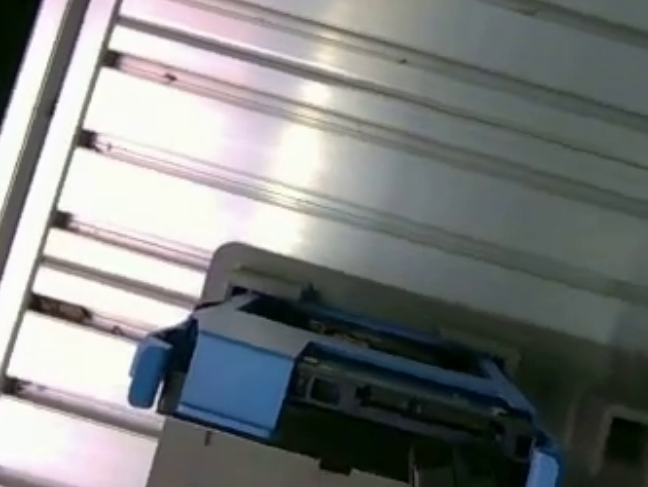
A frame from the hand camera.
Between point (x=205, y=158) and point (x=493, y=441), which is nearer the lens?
point (x=493, y=441)
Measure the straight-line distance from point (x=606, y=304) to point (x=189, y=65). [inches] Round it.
9
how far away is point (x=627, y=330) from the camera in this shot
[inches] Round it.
14
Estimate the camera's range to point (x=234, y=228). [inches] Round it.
15
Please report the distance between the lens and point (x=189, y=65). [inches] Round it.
15
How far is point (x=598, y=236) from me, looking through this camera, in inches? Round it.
14
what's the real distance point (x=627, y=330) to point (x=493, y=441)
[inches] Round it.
7
